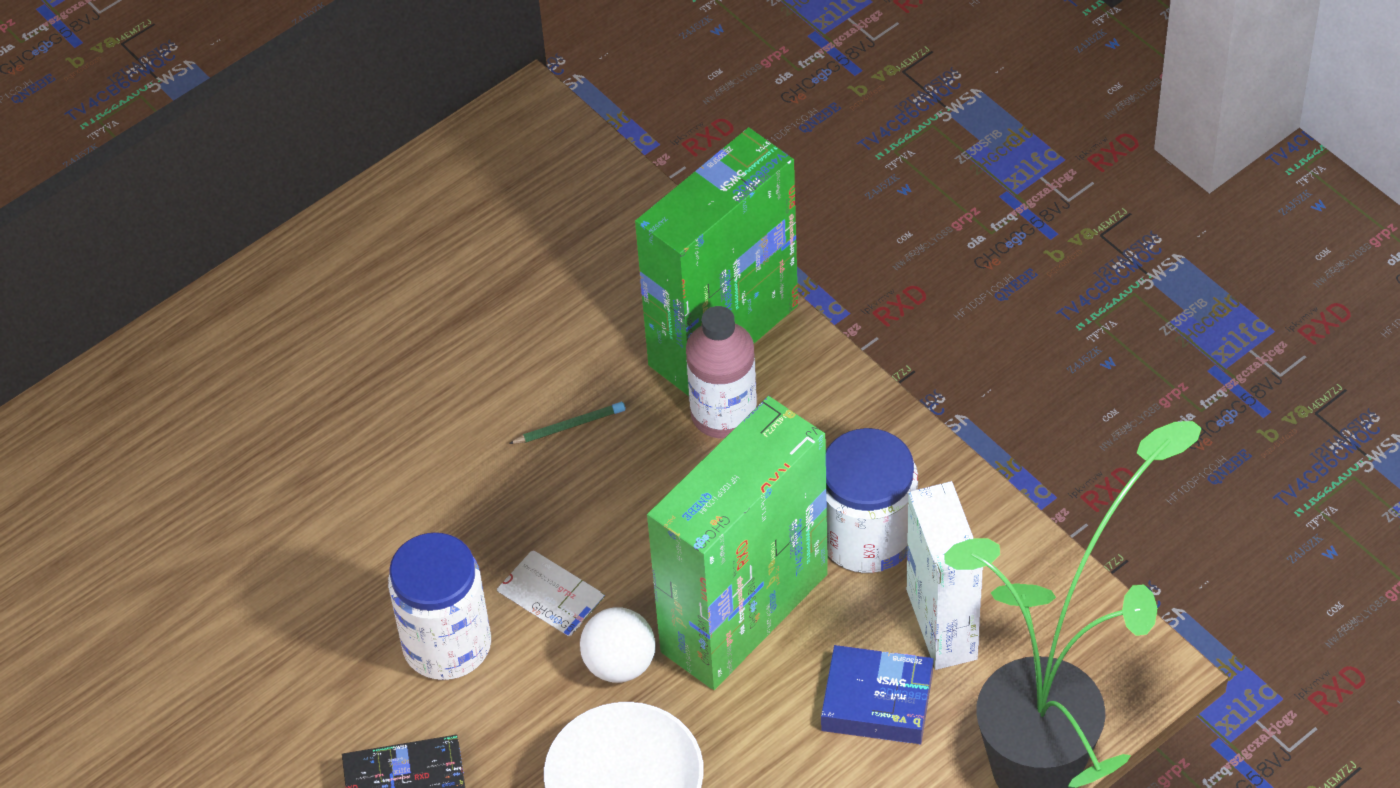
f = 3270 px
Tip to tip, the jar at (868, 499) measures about 0.13 m.
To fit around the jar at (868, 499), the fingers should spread 0.07 m.
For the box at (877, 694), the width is 0.09 m.
